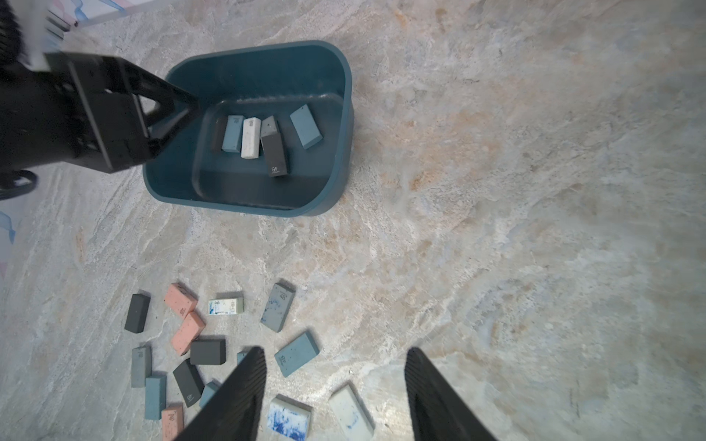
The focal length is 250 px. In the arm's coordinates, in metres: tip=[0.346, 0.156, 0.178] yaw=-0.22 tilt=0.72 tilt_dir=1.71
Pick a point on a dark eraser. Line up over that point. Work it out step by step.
Dark eraser: at (141, 300)
Spot straight below the gripper: (387, 309)
Error right in the picture ≈ -0.327 m
Error up in the picture ≈ -0.003 m
Picture right, in the arm's axes = (cos(yaw), sin(yaw)) = (cos(-0.22), sin(-0.22)) = (0.976, -0.218)
Picture up, in the arm's axes = (-sin(yaw), cos(yaw)) = (0.218, 0.976)
Move = error right × picture right + error up × picture up = -0.327 × (0.976, -0.218) + (-0.003) × (0.218, 0.976) = (-0.320, 0.068) m
Target = tip + move = (0.346, 0.156) + (-0.320, 0.068) = (0.026, 0.224) m
Length of the move = √((-0.320)² + 0.068²) = 0.327 m
Lined up before the move (within 0.02 m)? 0.327 ≥ 0.02, so no
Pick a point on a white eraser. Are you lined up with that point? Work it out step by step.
White eraser: at (251, 124)
Spot straight below the gripper: (387, 309)
Error right in the picture ≈ -0.154 m
Error up in the picture ≈ 0.198 m
Picture right, in the arm's axes = (cos(yaw), sin(yaw)) = (cos(-0.22), sin(-0.22)) = (0.976, -0.218)
Picture up, in the arm's axes = (-sin(yaw), cos(yaw)) = (0.218, 0.976)
Move = error right × picture right + error up × picture up = -0.154 × (0.976, -0.218) + 0.198 × (0.218, 0.976) = (-0.107, 0.227) m
Target = tip + move = (0.346, 0.156) + (-0.107, 0.227) = (0.239, 0.383) m
Length of the move = √((-0.107)² + 0.227²) = 0.251 m
Lined up (within 0.02 m)? 0.251 ≥ 0.02, so no
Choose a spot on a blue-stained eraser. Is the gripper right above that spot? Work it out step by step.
Blue-stained eraser: at (300, 351)
Spot straight below the gripper: (387, 309)
Error right in the picture ≈ -0.090 m
Error up in the picture ≈ -0.043 m
Picture right, in the arm's axes = (cos(yaw), sin(yaw)) = (cos(-0.22), sin(-0.22)) = (0.976, -0.218)
Picture up, in the arm's axes = (-sin(yaw), cos(yaw)) = (0.218, 0.976)
Move = error right × picture right + error up × picture up = -0.090 × (0.976, -0.218) + (-0.043) × (0.218, 0.976) = (-0.097, -0.022) m
Target = tip + move = (0.346, 0.156) + (-0.097, -0.022) = (0.249, 0.134) m
Length of the move = √((-0.097)² + (-0.022)²) = 0.099 m
Lined up (within 0.02 m)? 0.099 ≥ 0.02, so no
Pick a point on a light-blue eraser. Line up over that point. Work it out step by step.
Light-blue eraser: at (302, 120)
Spot straight below the gripper: (387, 309)
Error right in the picture ≈ -0.089 m
Error up in the picture ≈ 0.197 m
Picture right, in the arm's axes = (cos(yaw), sin(yaw)) = (cos(-0.22), sin(-0.22)) = (0.976, -0.218)
Picture up, in the arm's axes = (-sin(yaw), cos(yaw)) = (0.218, 0.976)
Move = error right × picture right + error up × picture up = -0.089 × (0.976, -0.218) + 0.197 × (0.218, 0.976) = (-0.044, 0.212) m
Target = tip + move = (0.346, 0.156) + (-0.044, 0.212) = (0.302, 0.368) m
Length of the move = √((-0.044)² + 0.212²) = 0.217 m
Lined up before the move (within 0.02 m)? 0.217 ≥ 0.02, so no
